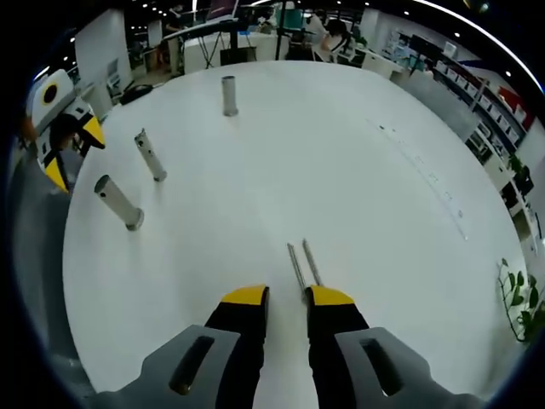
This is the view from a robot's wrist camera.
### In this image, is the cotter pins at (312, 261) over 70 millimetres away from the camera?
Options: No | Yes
Yes

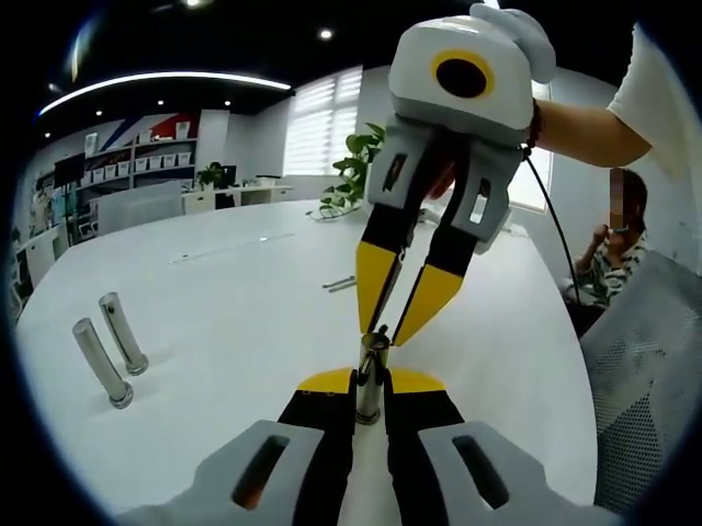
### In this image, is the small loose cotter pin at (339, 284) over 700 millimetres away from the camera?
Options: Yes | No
No

